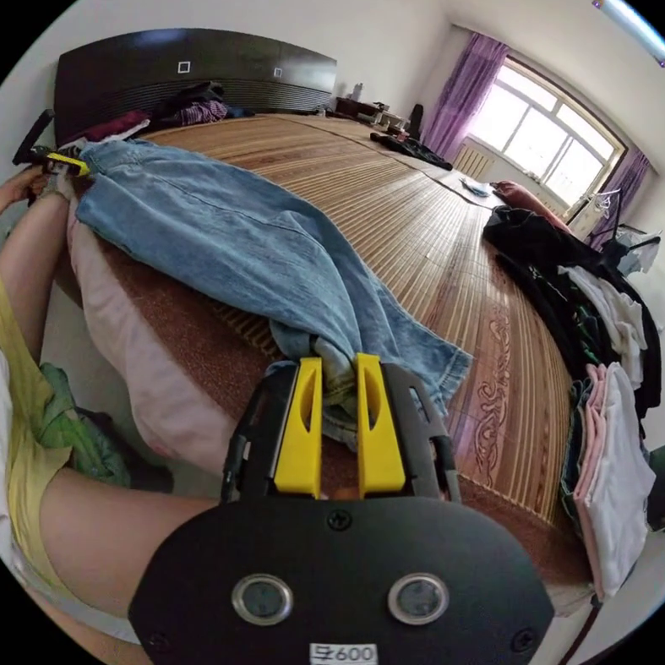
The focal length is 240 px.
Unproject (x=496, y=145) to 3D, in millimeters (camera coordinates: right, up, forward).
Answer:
(2665, 3069, 2588)

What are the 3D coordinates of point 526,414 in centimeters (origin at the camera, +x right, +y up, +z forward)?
(24.1, -10.4, 22.7)

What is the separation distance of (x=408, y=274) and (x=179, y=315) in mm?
347

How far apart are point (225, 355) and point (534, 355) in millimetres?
443

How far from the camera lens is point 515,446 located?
0.198 metres

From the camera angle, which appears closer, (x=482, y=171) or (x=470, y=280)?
(x=470, y=280)

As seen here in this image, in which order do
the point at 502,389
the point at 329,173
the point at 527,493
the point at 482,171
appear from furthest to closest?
the point at 482,171, the point at 329,173, the point at 502,389, the point at 527,493

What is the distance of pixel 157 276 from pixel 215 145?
2.057 feet

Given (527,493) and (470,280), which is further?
(470,280)

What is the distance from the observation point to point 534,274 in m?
0.495

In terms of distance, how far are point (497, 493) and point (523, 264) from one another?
622 millimetres

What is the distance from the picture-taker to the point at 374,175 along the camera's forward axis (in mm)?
676

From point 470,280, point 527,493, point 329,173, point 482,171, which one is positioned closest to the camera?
point 527,493

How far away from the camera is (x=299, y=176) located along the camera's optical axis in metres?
0.529

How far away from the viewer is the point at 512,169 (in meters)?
2.633

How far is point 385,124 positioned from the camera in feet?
6.517

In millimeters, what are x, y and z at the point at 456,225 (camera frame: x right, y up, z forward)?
(363, 315, 600)

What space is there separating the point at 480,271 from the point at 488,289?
60 mm

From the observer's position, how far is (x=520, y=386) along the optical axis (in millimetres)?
253

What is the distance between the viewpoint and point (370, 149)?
0.919 m

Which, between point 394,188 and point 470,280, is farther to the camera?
point 394,188

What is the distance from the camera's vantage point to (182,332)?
0.769 ft

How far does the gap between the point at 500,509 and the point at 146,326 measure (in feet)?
1.373
